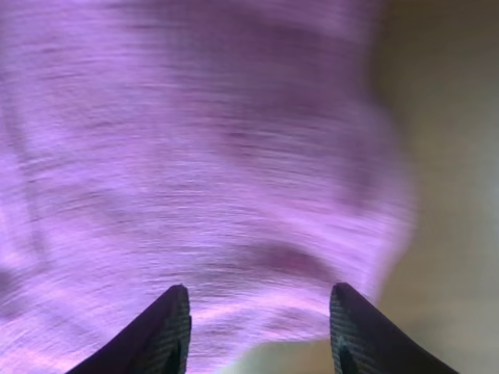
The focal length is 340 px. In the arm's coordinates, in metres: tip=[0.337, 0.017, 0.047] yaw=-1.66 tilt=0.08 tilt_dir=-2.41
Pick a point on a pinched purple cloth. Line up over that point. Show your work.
Pinched purple cloth: at (162, 154)
Spot straight below the gripper: (248, 201)
Error right in the picture ≈ -0.034 m
Error up in the picture ≈ 0.023 m
Picture right, in the arm's axes = (cos(yaw), sin(yaw)) = (cos(-1.66), sin(-1.66)) = (-0.089, -0.996)
Picture up, in the arm's axes = (-sin(yaw), cos(yaw)) = (0.996, -0.089)
Move = error right * picture right + error up * picture up = -0.034 * (-0.089, -0.996) + 0.023 * (0.996, -0.089) = (0.026, 0.032) m
New position = tip + move = (0.337, 0.017) + (0.026, 0.032) = (0.363, 0.049) m
Length of the move = sqrt(0.026^2 + 0.032^2) = 0.041 m
Lined up already (within 0.02 m)? 0.041 >= 0.02, so no
